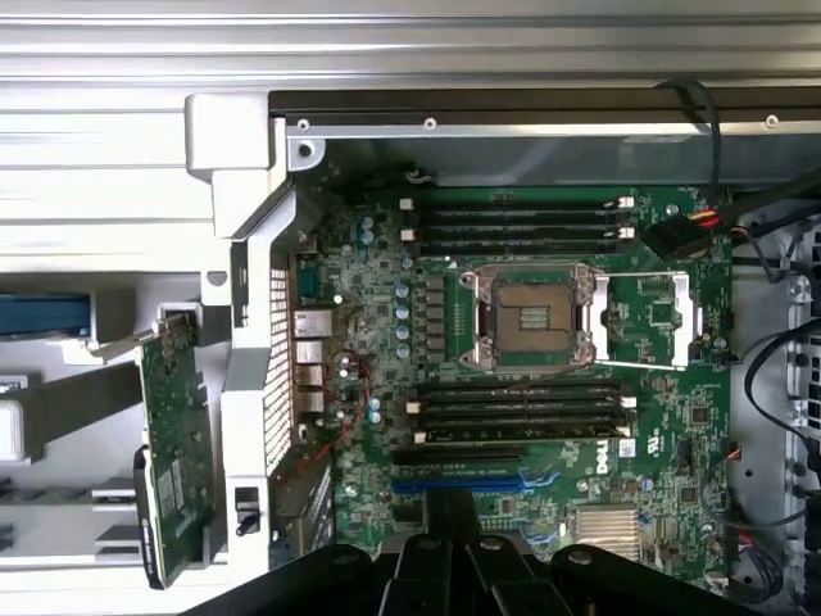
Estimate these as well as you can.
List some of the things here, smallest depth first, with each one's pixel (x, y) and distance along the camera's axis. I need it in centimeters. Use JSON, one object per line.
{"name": "black cable connector", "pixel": [676, 236], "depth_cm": 21.7}
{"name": "green circuit board card", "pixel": [173, 471], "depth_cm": 30.8}
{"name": "green computer motherboard", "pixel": [525, 349], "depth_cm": 35.0}
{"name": "silver heatsink", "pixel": [612, 528], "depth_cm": 35.5}

